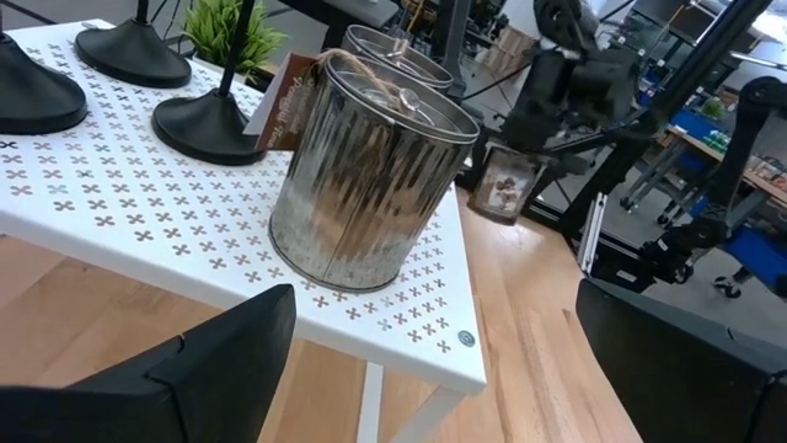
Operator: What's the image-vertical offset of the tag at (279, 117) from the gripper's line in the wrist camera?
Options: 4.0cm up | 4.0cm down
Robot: 4.0cm up
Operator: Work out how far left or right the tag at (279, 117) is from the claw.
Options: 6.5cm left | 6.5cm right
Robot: 6.5cm left
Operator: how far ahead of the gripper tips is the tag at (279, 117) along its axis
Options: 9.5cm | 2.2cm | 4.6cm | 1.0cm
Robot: 9.5cm
